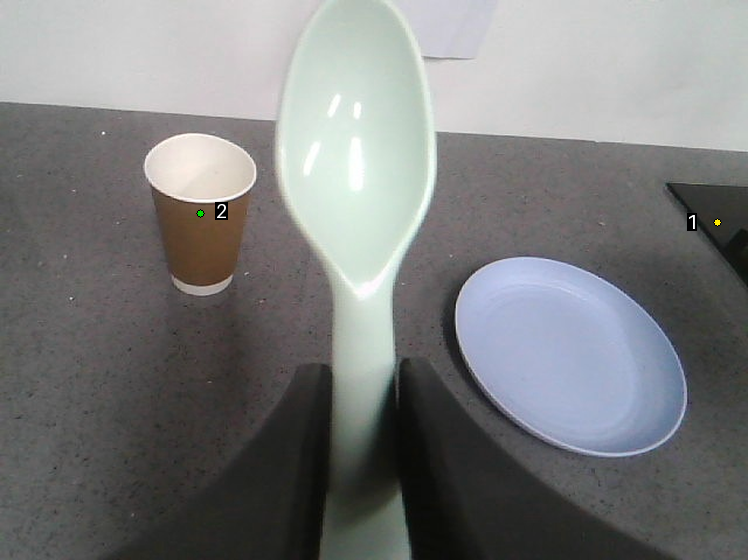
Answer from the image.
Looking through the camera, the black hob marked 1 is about 78.5 cm away.
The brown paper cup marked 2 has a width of 7.8 cm.
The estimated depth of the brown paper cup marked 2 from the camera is 45.3 cm.
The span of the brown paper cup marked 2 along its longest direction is 14.2 cm.
